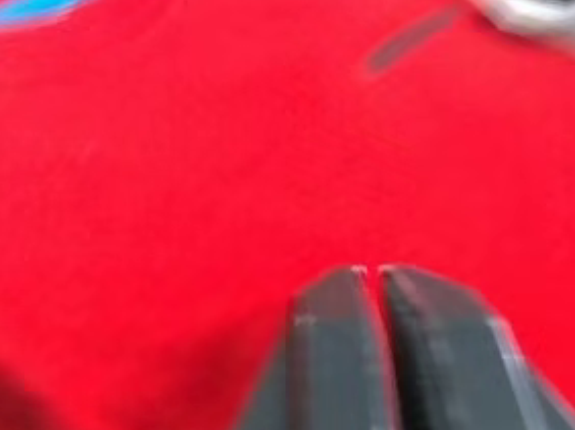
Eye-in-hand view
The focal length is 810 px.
Q1. Which has more distance from the camera: point (225, 98) or point (7, 204)? Answer in a sentence.
A1. Between point (7, 204) and point (225, 98), the object deeper in the scene is point (225, 98).

Q2. Which has more distance from the camera: point (421, 388) or point (162, 217)? Answer in a sentence.
A2. Between point (162, 217) and point (421, 388), the object deeper in the scene is point (162, 217).

Q3. Which has more distance from the camera: point (268, 84) or point (43, 428)? Answer in a sentence.
A3. Between point (43, 428) and point (268, 84), the object deeper in the scene is point (268, 84).

Q4. If I drew a straight line from point (225, 98) to point (43, 428), how long would it be? No need to be exact. Answer in a sentence.
A4. Between point (225, 98) and point (43, 428), the distance is 3 inches.

Q5. Looking at this photo, what's the depth of point (66, 129)? No need to be exact. Answer in a sentence.
A5. Measured from the camera, point (66, 129) is 6 inches away.

